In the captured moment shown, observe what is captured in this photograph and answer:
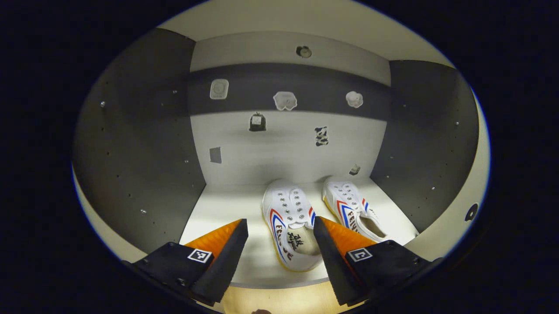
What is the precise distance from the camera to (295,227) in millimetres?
191

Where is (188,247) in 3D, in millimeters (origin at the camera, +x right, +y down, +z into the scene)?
(-68, 75, 68)

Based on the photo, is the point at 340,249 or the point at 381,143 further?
the point at 381,143

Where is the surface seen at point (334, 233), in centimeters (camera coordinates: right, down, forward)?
(5.3, 7.9, 10.8)

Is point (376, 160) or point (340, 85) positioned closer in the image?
point (340, 85)

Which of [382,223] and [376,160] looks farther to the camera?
[376,160]

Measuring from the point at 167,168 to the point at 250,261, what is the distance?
0.22 m

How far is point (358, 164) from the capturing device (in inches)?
14.22

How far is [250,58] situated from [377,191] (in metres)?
0.48

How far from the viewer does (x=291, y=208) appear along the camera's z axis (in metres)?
0.23

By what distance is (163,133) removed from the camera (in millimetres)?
168

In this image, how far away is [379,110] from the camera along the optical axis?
280 mm

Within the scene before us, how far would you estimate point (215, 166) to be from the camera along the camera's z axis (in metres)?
0.32

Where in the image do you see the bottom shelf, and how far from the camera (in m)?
(222,209), 0.265 m

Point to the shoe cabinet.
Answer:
(144, 144)

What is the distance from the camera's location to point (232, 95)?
0.793 feet

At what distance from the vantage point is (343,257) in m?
0.07

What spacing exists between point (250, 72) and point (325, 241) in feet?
1.05

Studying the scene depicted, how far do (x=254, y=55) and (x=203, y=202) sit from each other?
1.248 ft
